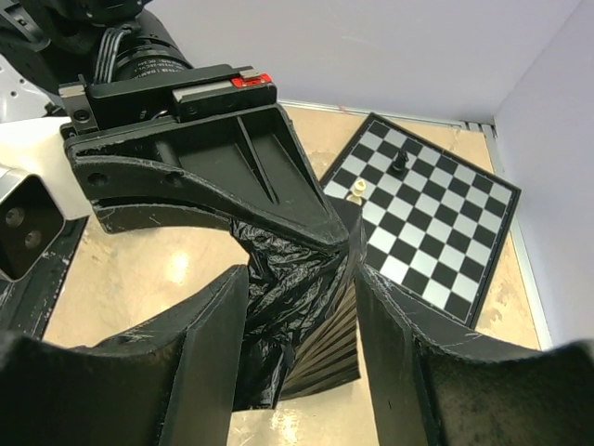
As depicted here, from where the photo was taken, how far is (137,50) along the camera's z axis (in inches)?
7.88

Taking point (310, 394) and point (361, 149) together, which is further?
point (361, 149)

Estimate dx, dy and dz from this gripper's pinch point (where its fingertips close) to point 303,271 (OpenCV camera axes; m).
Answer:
(0.001, 0.002, 0.022)

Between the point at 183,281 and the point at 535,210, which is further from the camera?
the point at 535,210

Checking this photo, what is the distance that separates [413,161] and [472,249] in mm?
190

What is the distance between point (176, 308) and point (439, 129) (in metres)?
0.75

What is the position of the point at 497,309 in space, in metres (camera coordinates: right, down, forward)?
(0.302, 0.127, 0.566)

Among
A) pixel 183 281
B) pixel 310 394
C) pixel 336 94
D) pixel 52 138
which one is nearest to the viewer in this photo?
pixel 52 138

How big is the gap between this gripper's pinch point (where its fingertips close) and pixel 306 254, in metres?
0.02

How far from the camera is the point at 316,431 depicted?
0.46 meters

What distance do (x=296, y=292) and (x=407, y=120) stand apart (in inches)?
27.26

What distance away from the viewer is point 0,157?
0.521 feet

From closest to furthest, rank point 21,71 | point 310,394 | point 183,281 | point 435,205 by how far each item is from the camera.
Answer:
point 21,71
point 310,394
point 183,281
point 435,205

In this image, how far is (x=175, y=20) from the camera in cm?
64.4

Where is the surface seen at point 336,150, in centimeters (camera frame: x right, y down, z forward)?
(6.0, -14.5, 68.2)

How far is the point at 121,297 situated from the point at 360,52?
587 millimetres

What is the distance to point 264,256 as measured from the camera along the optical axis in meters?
0.18

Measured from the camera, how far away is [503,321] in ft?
1.83

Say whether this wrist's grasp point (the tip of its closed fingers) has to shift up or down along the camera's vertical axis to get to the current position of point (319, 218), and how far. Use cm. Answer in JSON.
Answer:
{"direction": "up", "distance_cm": 2.2}

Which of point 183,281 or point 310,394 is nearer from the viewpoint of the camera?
point 310,394

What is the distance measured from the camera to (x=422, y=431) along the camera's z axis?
0.07 m

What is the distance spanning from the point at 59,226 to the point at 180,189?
7.5cm

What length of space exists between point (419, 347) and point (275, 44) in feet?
2.33

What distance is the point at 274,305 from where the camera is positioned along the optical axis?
6.85 inches

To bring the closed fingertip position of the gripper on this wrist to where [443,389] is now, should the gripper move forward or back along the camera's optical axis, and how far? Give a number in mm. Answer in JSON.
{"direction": "back", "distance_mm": 92}

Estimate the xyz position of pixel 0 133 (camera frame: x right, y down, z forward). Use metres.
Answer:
(-0.134, -0.042, 0.158)

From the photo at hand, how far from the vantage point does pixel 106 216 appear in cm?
17.9
